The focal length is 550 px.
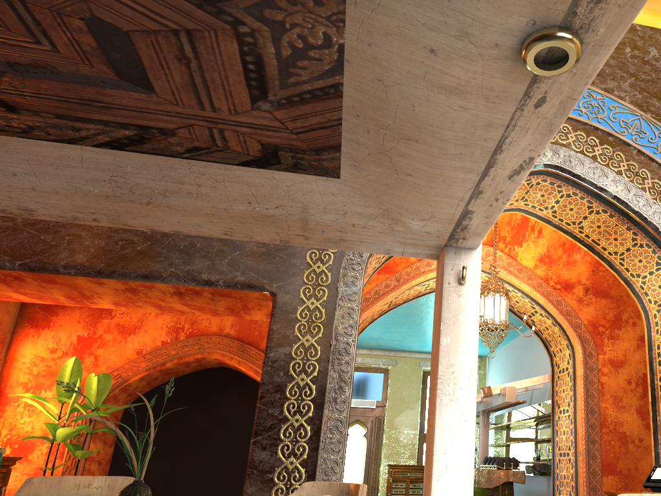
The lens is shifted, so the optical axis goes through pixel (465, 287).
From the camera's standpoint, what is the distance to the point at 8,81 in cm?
199

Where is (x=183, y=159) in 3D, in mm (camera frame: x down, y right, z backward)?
(-577, -1270, -2474)

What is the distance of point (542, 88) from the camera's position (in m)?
1.80

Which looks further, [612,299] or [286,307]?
[612,299]

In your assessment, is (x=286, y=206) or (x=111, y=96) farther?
(x=286, y=206)

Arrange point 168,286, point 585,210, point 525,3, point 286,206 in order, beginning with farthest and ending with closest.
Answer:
point 585,210
point 168,286
point 286,206
point 525,3

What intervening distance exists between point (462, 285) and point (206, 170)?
1.41 meters

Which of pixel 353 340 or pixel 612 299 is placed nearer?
pixel 353 340

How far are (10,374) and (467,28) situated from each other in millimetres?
8219

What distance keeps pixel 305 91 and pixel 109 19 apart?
61cm

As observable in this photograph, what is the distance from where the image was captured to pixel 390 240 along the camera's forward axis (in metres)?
3.06

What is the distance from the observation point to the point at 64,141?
2.36 meters

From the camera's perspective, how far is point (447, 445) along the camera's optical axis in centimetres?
280

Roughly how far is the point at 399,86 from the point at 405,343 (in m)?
13.5

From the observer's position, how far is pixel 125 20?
1.70 meters

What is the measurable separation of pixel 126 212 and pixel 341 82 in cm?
158

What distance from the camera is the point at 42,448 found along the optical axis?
6920 mm

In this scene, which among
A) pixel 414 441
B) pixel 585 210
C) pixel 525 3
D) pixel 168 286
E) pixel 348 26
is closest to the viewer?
pixel 525 3

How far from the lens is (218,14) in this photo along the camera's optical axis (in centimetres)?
166

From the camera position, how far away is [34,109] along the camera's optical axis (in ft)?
7.04

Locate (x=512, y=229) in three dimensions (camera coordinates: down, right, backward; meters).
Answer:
(-0.93, 0.79, -8.89)

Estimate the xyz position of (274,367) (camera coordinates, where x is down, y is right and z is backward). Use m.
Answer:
(0.69, -1.62, -4.76)

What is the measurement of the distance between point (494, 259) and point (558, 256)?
160cm
